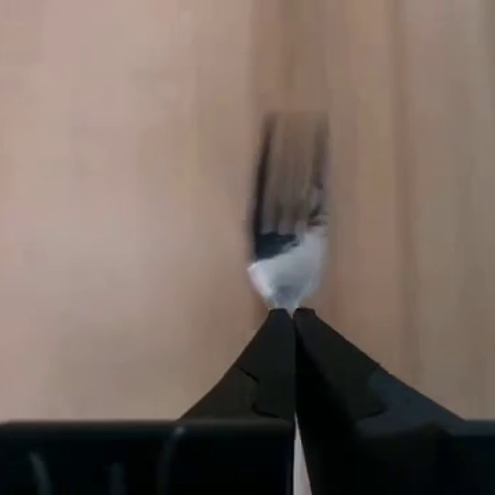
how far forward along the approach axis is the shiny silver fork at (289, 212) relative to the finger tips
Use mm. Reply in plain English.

Only counting the approach direction, the shiny silver fork at (289, 212) is forward of the fingertip plane by 40 millimeters.

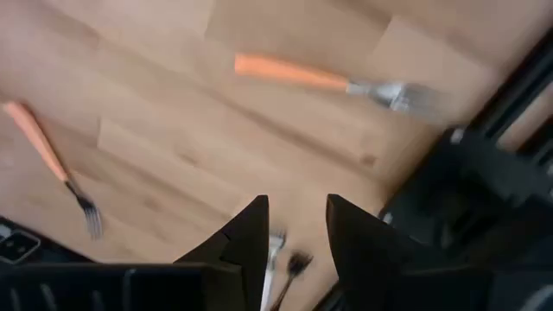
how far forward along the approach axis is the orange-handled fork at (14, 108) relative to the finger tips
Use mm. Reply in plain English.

Only counting the approach direction, the orange-handled fork at (14, 108) is forward of the fingertip plane by 242 millimeters.

